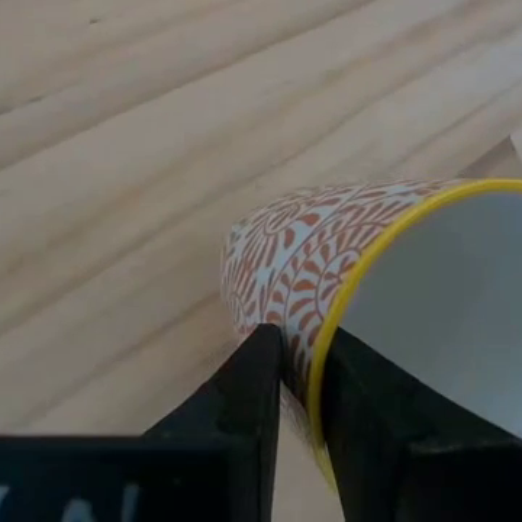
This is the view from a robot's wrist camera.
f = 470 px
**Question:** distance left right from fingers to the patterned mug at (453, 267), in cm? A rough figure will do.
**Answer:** 5 cm to the right

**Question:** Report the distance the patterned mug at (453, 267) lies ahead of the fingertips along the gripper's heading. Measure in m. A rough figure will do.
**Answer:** 0.03 m

